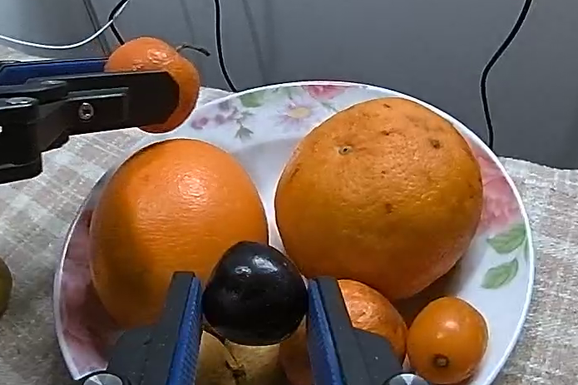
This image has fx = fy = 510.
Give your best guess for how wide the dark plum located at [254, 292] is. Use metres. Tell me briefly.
The dark plum located at [254, 292] is approximately 0.025 m in width.
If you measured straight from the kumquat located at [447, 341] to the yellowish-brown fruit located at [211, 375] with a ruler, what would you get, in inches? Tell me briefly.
Straight-line distance, the kumquat located at [447, 341] to the yellowish-brown fruit located at [211, 375]: 2.7 in.
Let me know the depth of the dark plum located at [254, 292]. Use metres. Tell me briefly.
In camera coordinates, the dark plum located at [254, 292] has a depth of 0.115 m.
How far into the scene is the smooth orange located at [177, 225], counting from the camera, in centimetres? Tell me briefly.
The smooth orange located at [177, 225] appears at a camera distance of 15.5 cm.
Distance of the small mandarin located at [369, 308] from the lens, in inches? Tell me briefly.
The z-distance from the camera to the small mandarin located at [369, 308] is 5.4 in.
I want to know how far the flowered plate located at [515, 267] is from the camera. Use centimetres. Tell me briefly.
The camera sees the flowered plate located at [515, 267] at a depth of 15.3 cm.
